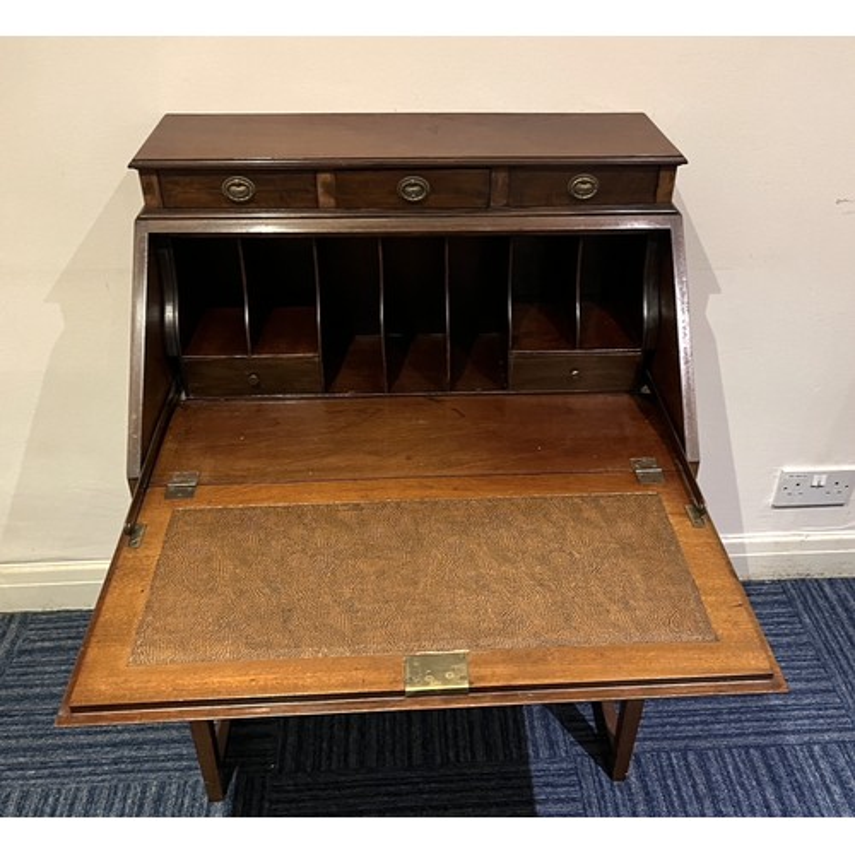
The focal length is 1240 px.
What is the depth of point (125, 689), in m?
1.370
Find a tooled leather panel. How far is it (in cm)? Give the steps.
Pixel: (418, 577)
Opposite edges: (151, 592), (689, 571)
Apparent span = sqrt((689 - 151)**2 + (592 - 571)**2) = 538 px
Actual span ~ 64.8 cm
Distance = focal length * actual span / apparent span = 1240 * 64.8 / 538 = 149.4 cm
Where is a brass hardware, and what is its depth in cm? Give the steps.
Pixel: (436, 674)
Opposite edges: (404, 676), (467, 671)
Apparent span = sqrt((467 - 404)**2 + (676 - 671)**2) = 63 px
Actual span ~ 7.1 cm
Distance = focal length * actual span / apparent span = 1240 * 7.1 / 63 = 139.7 cm
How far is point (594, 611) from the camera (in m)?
1.449
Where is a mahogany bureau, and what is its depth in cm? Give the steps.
Pixel: (412, 428)
Opposite edges: (397, 705), (428, 115)
Apparent span = sqrt((428 - 397)**2 + (705 - 115)**2) = 591 px
Actual span ~ 75.8 cm
Distance = focal length * actual span / apparent span = 1240 * 75.8 / 591 = 159.0 cm
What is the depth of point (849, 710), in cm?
209.4
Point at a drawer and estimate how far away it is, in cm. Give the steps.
Pixel: (238, 190)
Opposite edges: (161, 188), (315, 190)
Apparent span = sqrt((315 - 161)**2 + (190 - 188)**2) = 154 px
Actual span ~ 19.5 cm
Distance = focal length * actual span / apparent span = 1240 * 19.5 / 154 = 157.0 cm
